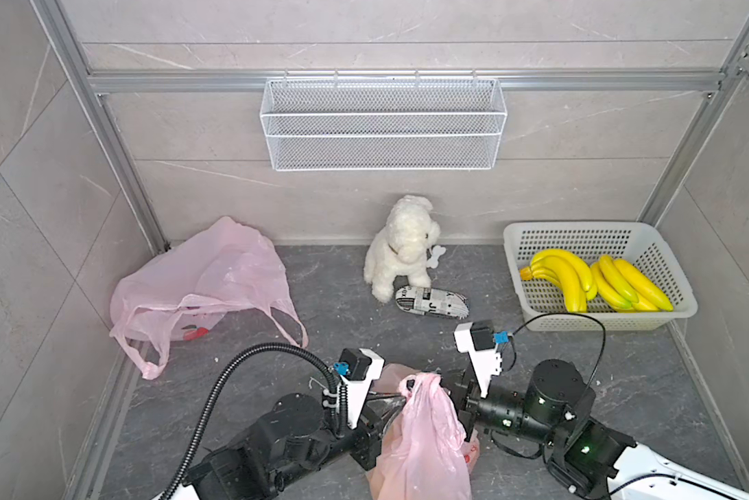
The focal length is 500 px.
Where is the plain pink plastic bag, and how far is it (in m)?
(181, 288), 1.025 m
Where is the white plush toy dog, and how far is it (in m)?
(401, 248), 0.994 m
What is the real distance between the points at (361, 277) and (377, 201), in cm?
18.4
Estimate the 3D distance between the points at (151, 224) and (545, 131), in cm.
92.1
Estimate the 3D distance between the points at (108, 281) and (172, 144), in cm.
31.8
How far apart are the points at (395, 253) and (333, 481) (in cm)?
45.5
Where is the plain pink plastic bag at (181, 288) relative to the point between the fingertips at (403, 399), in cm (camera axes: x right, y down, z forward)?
-43.6, -15.2, 32.9
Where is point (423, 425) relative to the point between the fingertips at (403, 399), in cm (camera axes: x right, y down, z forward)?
2.4, 2.7, -3.4
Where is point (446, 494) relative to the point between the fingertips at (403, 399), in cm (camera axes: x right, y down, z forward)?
5.9, 12.8, -0.9
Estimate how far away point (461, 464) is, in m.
0.697
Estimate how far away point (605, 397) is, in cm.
97.1
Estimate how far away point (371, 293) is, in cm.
111.9
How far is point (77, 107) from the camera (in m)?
0.943
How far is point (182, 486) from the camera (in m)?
0.520
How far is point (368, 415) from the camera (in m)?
0.619
